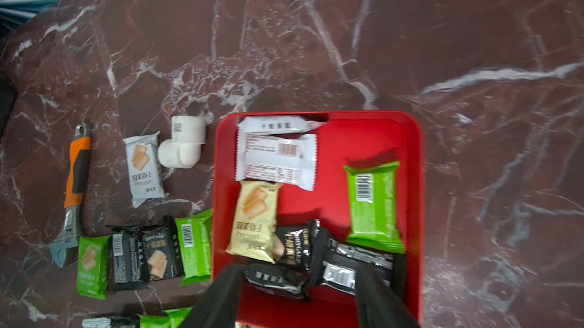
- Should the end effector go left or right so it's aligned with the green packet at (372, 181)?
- Right
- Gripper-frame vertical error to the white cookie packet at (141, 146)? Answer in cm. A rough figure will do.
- Down: 4 centimetres
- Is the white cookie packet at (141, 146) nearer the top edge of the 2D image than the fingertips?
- Yes
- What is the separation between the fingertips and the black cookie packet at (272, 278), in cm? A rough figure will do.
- 14 centimetres
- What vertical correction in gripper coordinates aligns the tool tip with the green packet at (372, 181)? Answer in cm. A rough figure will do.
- Down: 4 centimetres
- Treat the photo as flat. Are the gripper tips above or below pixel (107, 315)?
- Above
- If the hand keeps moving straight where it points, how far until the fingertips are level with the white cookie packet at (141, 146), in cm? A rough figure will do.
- 20 centimetres
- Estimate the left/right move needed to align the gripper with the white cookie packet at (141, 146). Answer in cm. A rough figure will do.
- Left: 21 centimetres
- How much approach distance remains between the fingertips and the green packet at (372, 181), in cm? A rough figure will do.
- 12 centimetres
